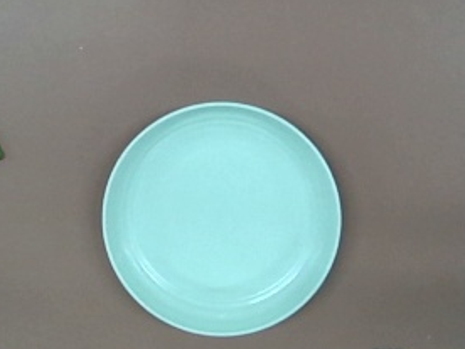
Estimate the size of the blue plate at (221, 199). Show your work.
Real size ≈ 19.8 cm
Edge pixels: (103, 219), (341, 219)
Apparent size = 341 - 103 = 238 px
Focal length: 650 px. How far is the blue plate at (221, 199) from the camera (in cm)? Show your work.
Depth = focal length × real size / apparent size = 650 × 19.8 / 238 = 54.1 cm
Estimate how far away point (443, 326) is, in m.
0.568
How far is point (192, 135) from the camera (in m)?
0.552
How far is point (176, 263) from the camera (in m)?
0.567
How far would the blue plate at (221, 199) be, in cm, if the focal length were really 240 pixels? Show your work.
Depth = focal length × real size / apparent size = 240 × 19.8 / 238 = 20.0 cm
